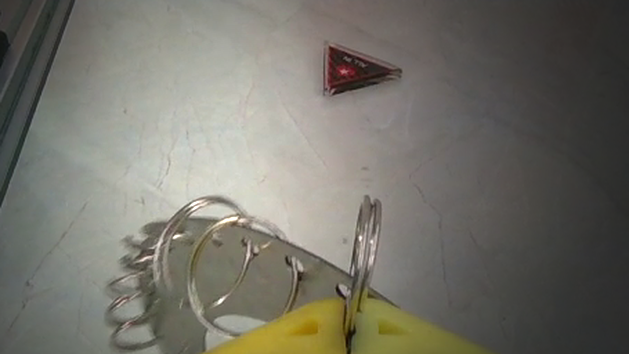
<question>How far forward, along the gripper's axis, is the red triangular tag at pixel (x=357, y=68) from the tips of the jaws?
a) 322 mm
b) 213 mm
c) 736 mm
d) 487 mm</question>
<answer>a</answer>
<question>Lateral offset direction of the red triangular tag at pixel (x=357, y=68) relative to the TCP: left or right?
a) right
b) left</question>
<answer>a</answer>
